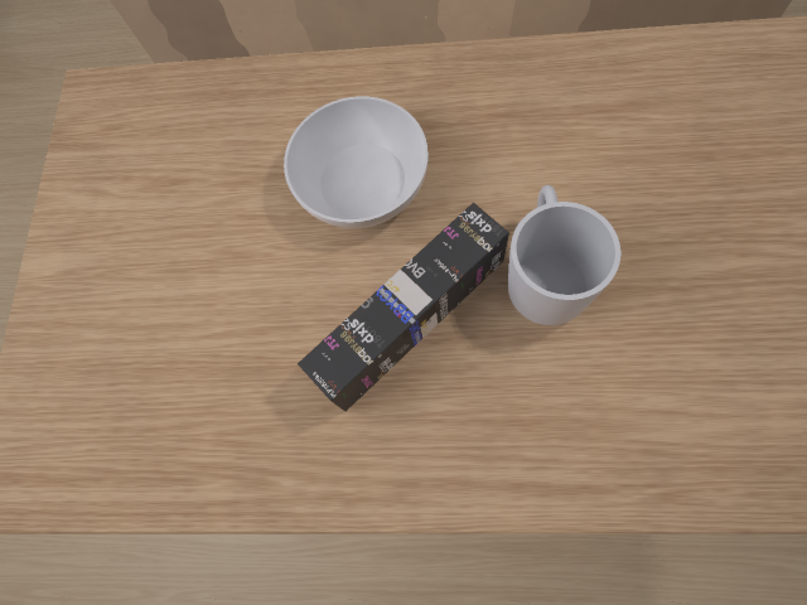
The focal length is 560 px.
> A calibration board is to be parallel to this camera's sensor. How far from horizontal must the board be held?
19°.
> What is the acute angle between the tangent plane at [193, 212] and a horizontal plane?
0°.
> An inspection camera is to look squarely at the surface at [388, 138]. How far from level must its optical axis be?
43°.
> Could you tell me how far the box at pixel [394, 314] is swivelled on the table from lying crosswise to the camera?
44°.
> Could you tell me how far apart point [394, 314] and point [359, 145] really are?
225 mm.
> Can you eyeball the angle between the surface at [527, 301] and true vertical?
3°.
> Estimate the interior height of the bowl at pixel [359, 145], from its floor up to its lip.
44 mm.
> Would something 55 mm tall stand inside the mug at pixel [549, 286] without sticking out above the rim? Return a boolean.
True
